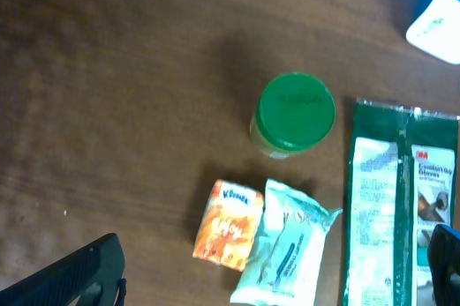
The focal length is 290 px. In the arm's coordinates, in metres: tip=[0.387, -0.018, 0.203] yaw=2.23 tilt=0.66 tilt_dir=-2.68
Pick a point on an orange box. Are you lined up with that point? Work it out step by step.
Orange box: at (234, 209)
Spot straight below the gripper: (238, 218)
Offset right in the picture ~ -0.004 m
Offset up in the picture ~ 0.008 m
Picture right, in the arm's axes = (cos(yaw), sin(yaw)) = (cos(2.23), sin(2.23)) = (-0.612, 0.790)
Picture up, in the arm's axes = (-sin(yaw), cos(yaw)) = (-0.790, -0.612)
Move = offset right * picture right + offset up * picture up = -0.004 * (-0.612, 0.790) + 0.008 * (-0.790, -0.612) = (-0.004, -0.008) m
Goal = tip + move = (0.387, -0.018) + (-0.004, -0.008) = (0.383, -0.026) m
Length of the move = sqrt((-0.004)**2 + (-0.008)**2) = 0.009 m
Lined up (within 0.02 m)? 0.009 < 0.02, so yes
